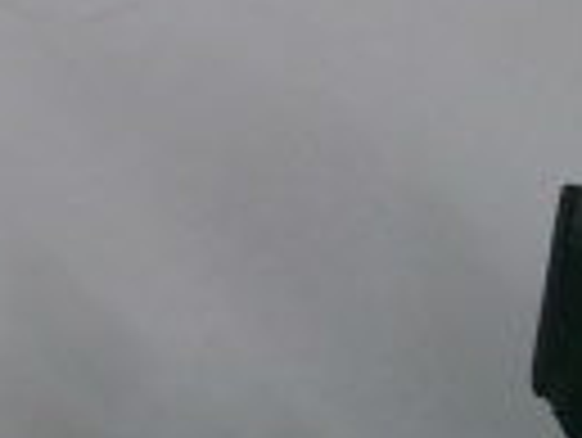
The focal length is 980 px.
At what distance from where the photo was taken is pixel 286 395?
143mm

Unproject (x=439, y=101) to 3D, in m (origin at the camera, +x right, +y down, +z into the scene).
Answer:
(0.025, -0.020, 0.174)

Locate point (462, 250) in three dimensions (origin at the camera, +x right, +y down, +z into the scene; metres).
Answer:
(0.025, 0.005, 0.157)

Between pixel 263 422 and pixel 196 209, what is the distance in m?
0.037

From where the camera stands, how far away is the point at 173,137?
0.168m

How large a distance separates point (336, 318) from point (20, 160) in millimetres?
60

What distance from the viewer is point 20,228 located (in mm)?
157

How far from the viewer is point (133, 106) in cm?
17.2

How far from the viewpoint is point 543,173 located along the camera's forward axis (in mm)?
165

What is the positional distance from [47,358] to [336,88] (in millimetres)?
69

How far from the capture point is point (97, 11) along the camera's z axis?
0.606 ft

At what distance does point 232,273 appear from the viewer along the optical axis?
0.154 metres

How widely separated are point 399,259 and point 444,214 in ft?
0.037

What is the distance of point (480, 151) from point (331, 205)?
2.7 cm

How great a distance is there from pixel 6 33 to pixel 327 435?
97 mm

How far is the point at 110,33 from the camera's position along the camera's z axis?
18.1 cm

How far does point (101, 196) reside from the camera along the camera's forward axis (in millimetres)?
161

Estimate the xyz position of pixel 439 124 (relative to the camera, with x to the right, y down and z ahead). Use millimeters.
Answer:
(24, -16, 171)
